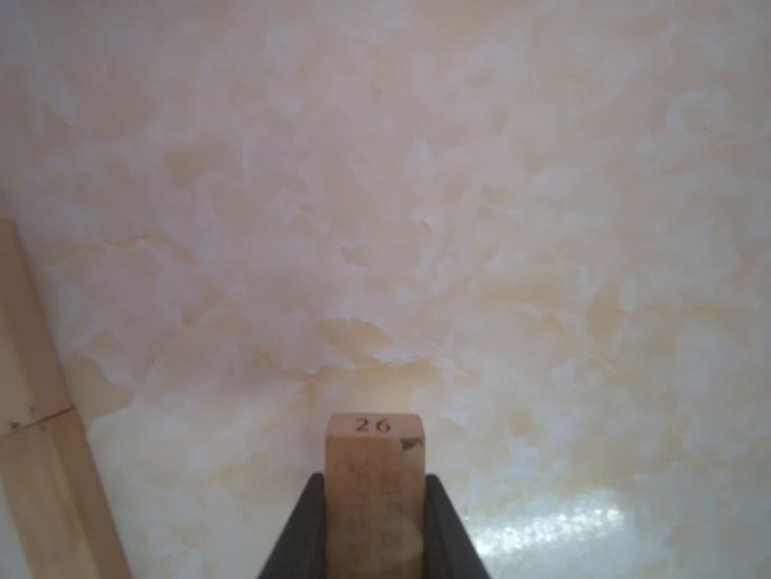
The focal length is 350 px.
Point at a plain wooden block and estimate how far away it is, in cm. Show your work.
Position in the image: (376, 444)
Opposite edges: (326, 510), (423, 510)
Span in the image = 423 - 326 = 97 px
True span ≈ 2.3 cm
Depth = focal length · true span / span in the image = 350 · 2.3 / 97 = 8.3 cm
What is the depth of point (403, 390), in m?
0.14
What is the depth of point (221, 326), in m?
0.14
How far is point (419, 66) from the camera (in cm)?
13.6
